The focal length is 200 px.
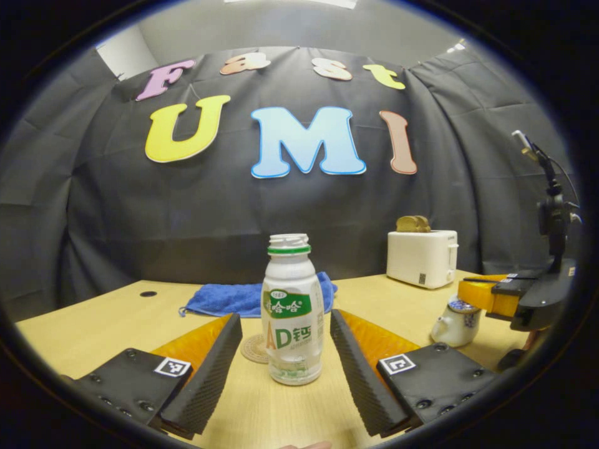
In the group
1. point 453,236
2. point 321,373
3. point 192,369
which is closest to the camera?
point 192,369

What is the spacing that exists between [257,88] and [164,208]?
0.611 meters

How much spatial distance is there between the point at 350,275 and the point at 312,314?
0.535 m

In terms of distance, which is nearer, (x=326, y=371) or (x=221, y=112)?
(x=326, y=371)

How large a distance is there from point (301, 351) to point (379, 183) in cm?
65.7

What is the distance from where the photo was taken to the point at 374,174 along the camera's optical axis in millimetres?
668

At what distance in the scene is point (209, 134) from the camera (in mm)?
571

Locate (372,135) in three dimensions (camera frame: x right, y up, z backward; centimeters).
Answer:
(28.7, 38.9, -66.9)

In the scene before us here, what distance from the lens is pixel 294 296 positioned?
165 mm

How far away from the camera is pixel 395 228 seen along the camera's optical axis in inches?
27.20

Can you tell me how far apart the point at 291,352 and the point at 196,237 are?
1.737 ft

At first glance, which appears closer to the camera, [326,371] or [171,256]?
[326,371]

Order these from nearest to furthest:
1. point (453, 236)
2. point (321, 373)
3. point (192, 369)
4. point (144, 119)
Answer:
1. point (192, 369)
2. point (321, 373)
3. point (453, 236)
4. point (144, 119)

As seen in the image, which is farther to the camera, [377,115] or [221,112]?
[377,115]

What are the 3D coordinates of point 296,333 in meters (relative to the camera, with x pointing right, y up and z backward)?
(-0.001, -0.118, -0.167)

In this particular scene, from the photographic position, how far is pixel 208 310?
38.4 cm

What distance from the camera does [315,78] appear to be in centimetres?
63.4

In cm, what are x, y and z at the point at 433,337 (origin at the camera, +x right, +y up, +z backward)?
(22.5, -20.3, -21.9)

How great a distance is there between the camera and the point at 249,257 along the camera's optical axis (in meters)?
0.608

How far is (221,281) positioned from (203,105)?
73.4 cm

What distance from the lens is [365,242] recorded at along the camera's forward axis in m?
0.671

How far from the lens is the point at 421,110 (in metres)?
0.735

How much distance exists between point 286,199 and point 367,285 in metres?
0.396
